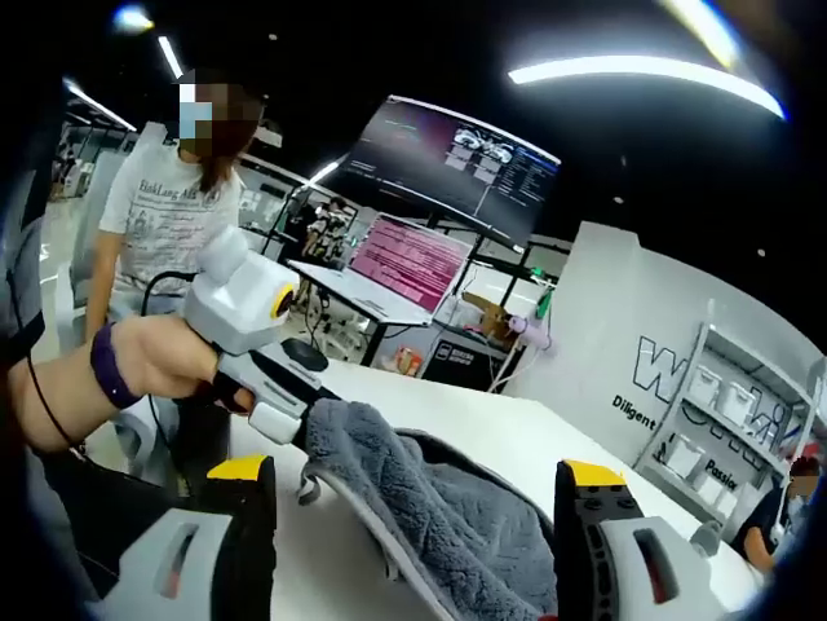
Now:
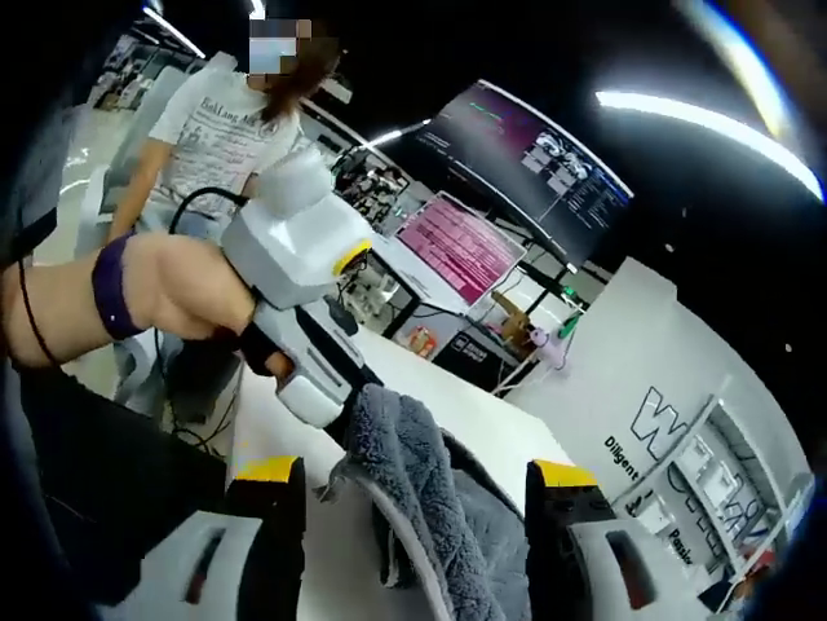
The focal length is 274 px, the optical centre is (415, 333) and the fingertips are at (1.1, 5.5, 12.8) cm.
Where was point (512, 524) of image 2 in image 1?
[510, 503]
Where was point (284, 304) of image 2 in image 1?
[238, 350]
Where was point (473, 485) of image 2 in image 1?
[458, 474]
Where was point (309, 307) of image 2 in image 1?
[264, 349]
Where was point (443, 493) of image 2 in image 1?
[400, 476]
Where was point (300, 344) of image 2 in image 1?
[257, 379]
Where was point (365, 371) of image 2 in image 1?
[321, 392]
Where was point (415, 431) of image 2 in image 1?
[363, 427]
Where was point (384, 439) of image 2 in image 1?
[331, 435]
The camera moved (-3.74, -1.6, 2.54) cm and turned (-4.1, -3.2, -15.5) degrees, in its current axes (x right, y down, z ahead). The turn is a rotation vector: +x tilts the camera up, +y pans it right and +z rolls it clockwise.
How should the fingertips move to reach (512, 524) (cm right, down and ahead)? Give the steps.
In image 1: (510, 503)
Lens distortion: too large to triangulate
Estimated depth ≈ 22.1 cm
Right of the camera ≈ 10.1 cm
Down from the camera ≈ 19.9 cm
Offset = (right, down, depth) - fingertips = (10.1, 19.9, 22.1) - (1.1, 5.5, 12.8) = (9.0, 14.4, 9.3) cm
Between the fingers? no
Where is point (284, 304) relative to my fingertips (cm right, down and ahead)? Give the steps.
In image 1: (238, 350)
Lens distortion: too large to triangulate
Estimated depth ≈ 13.7 cm
Right of the camera ≈ -7.2 cm
Down from the camera ≈ -1.6 cm
Offset = (right, down, depth) - fingertips = (-7.2, -1.6, 13.7) - (1.1, 5.5, 12.8) = (-8.3, -7.1, 0.9) cm
Between the fingers? no
